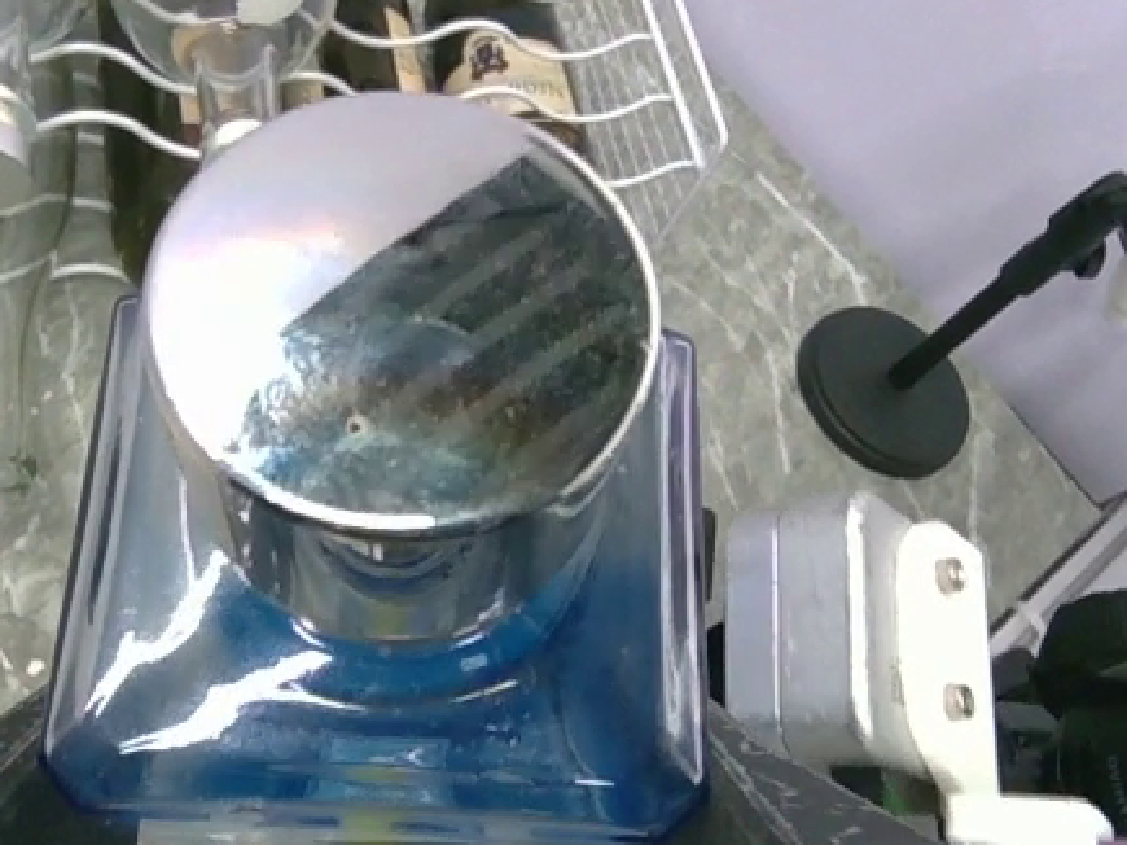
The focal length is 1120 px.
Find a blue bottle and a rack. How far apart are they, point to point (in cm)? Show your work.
Blue bottle: pixel (376, 680), depth ≈ 9.9 cm
Rack: pixel (651, 117), depth ≈ 56.0 cm
Difference in the image plane ≈ 24.9 cm
Depth difference = 56.0 - 9.9 = 46.1 cm
Straight-line distance = √(difference in the image plane² + depth difference²) = √(24.9² + 46.1²) = 52.4 cm
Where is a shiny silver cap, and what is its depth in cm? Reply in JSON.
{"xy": [397, 286], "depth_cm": 7.7}
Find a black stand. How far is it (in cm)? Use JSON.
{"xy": [879, 382], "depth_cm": 67.5}
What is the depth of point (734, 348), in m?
0.666
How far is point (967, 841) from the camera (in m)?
0.157
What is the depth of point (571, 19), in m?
0.617
